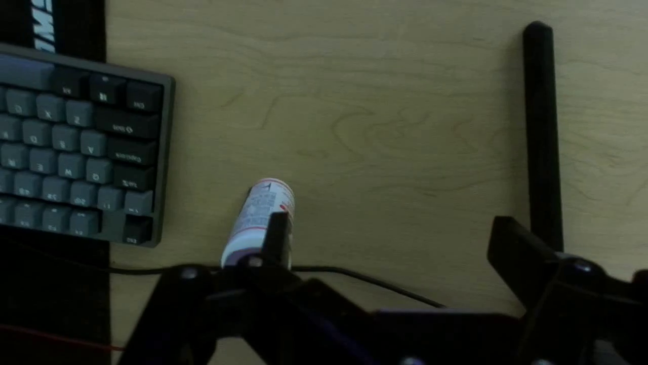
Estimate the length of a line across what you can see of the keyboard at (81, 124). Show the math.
Physical size: about 12.9 cm
Opposite edges: (72, 234), (87, 61)
Size in pixels = sqrt((87 - 72)^2 + (234 - 61)^2) = 174 px
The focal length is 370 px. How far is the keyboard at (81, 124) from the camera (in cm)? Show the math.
Depth = focal length * physical size / size in pixels = 370 * 12.9 / 174 = 27.4 cm
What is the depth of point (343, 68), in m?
0.287
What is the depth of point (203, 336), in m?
0.106
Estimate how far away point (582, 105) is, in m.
0.303
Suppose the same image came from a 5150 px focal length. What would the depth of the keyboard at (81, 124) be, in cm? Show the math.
Depth = focal length * physical size / size in pixels = 5150 * 12.9 / 174 = 381.8 cm
